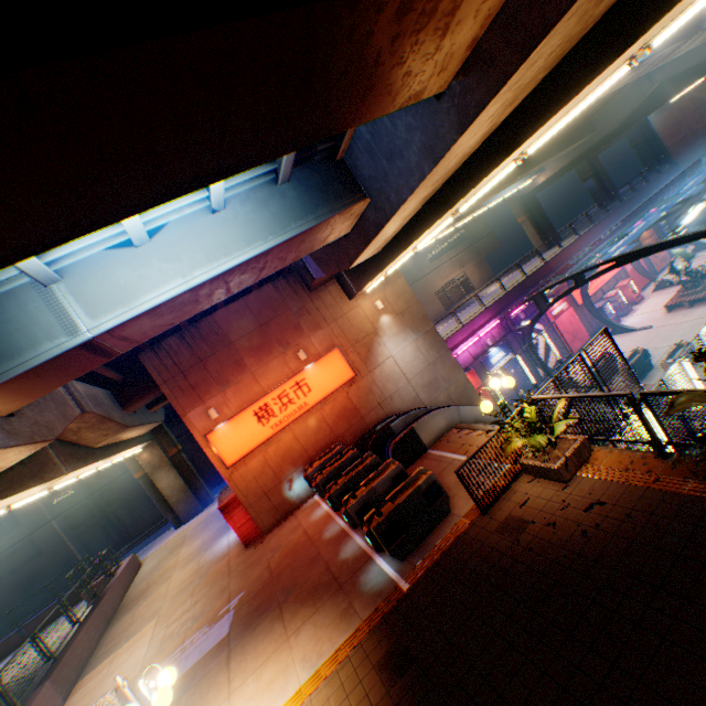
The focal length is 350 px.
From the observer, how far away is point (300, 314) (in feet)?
53.3

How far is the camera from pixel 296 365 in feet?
51.9

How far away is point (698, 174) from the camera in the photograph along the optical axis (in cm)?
2344

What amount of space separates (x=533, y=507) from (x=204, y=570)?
13.8 meters

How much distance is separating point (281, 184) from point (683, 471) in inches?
387

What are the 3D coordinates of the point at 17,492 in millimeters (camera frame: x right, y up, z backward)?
(-8453, -3511, -8883)

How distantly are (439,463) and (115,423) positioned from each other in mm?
12852

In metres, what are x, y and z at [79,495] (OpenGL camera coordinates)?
(-26.22, -13.72, -33.91)

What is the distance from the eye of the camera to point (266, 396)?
1502 centimetres

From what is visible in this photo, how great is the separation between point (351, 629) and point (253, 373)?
10.3 m

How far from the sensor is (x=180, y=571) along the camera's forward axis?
1642 cm

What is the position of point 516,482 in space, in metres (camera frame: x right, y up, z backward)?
(3.76, -2.97, -8.09)

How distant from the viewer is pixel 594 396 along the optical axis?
7094 mm

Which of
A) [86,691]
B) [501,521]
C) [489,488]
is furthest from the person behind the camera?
[86,691]

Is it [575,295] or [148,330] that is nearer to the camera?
[148,330]

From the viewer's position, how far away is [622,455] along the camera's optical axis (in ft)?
22.8

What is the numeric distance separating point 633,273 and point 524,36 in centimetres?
3430

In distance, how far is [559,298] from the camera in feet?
66.7

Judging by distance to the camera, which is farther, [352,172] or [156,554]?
[156,554]

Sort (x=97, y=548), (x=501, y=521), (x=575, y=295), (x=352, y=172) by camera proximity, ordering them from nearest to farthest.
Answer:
1. (x=501, y=521)
2. (x=352, y=172)
3. (x=575, y=295)
4. (x=97, y=548)

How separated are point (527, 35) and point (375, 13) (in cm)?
250

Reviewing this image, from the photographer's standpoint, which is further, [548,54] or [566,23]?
[548,54]

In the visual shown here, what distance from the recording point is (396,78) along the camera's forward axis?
5.07m
